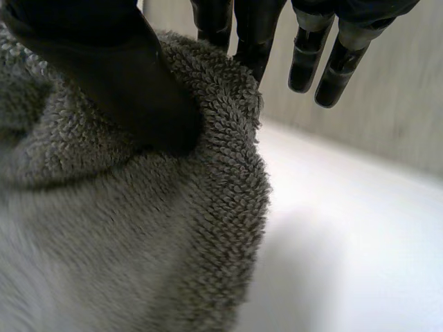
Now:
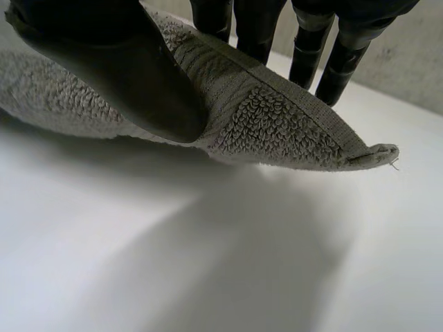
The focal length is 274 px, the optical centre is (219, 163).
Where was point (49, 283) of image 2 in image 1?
out of view
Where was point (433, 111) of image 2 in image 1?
out of view
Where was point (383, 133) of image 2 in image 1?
[424, 220]
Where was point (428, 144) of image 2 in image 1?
out of view
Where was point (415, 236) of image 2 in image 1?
out of view
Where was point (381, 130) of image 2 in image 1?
[421, 217]
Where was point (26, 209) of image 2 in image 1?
out of view
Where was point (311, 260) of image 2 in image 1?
out of view
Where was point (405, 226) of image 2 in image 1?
out of view
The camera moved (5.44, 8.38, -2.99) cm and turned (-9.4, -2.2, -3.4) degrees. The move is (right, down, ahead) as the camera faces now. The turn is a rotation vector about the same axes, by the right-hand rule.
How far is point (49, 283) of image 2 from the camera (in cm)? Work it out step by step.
Same point in image 1: out of view, so can't triangulate
Estimated depth ≈ 19.5 cm
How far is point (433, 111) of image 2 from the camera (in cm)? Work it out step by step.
Same point in image 1: out of view, so can't triangulate
Estimated depth ≈ 52.7 cm
